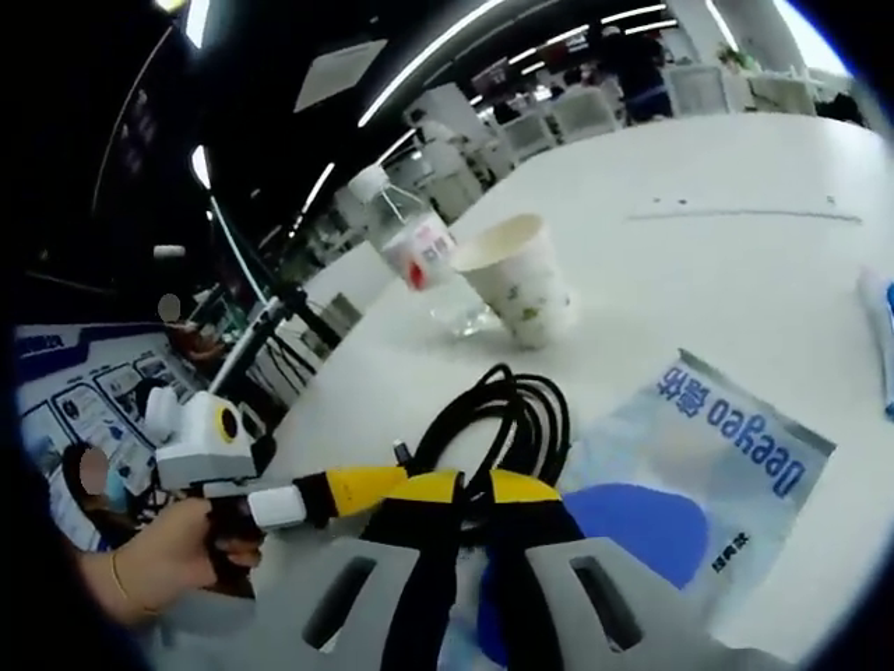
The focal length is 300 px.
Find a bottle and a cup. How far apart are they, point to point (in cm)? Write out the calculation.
Bottle: at (408, 234), depth ≈ 22.0 cm
Cup: at (510, 264), depth ≈ 16.6 cm
Offset across the image ≈ 8.2 cm
Depth offset = 22.0 - 16.6 = 5.4 cm
Distance = sqrt(offset across the image^2 + depth offset^2) = sqrt(8.2^2 + 5.4^2) = 9.8 cm
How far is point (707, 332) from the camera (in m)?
0.135
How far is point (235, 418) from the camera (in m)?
0.163
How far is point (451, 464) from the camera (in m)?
0.182
